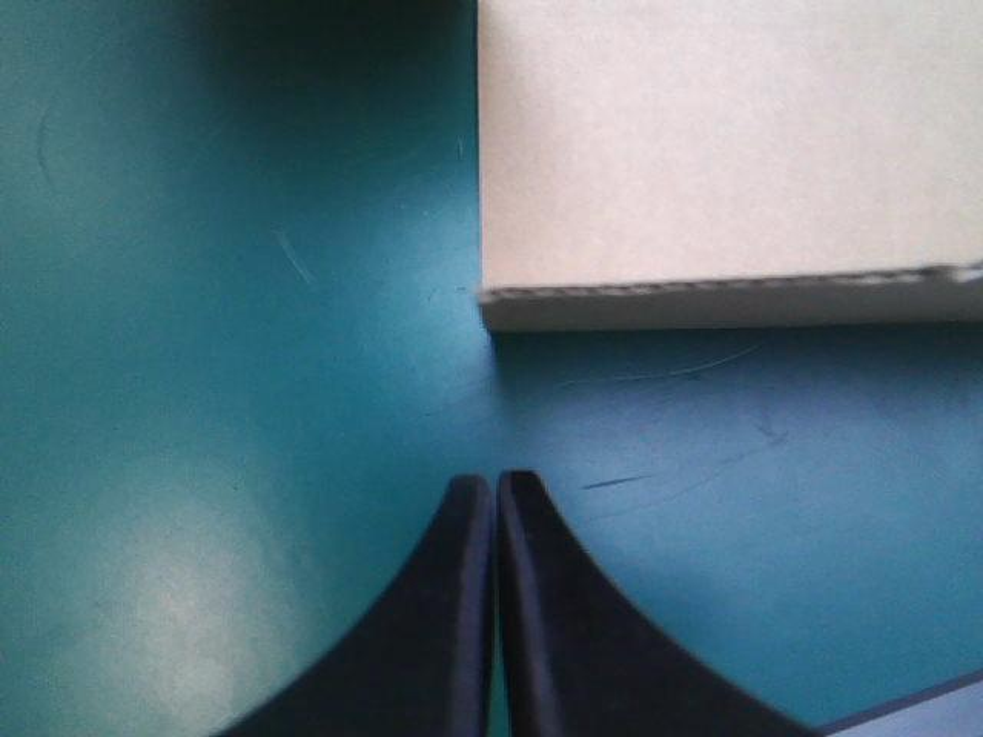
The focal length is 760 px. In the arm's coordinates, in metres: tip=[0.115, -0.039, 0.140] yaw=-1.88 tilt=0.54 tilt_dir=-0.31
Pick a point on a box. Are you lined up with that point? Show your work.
Box: at (722, 154)
Spot straight below the gripper: (493, 507)
Error right in the picture ≈ 0.058 m
Error up in the picture ≈ 0.084 m
Picture right, in the arm's axes = (cos(yaw), sin(yaw)) = (cos(-1.88), sin(-1.88)) = (-0.304, -0.953)
Picture up, in the arm's axes = (-sin(yaw), cos(yaw)) = (0.953, -0.304)
Move = error right × picture right + error up × picture up = 0.058 × (-0.304, -0.953) + 0.084 × (0.953, -0.304) = (0.062, -0.081) m
Target = tip + move = (0.115, -0.039) + (0.062, -0.081) = (0.177, -0.120) m
Distance to move = √(0.062² + (-0.081)²) = 0.102 m
Lined up (within 0.02 m)? 0.102 ≥ 0.02, so no
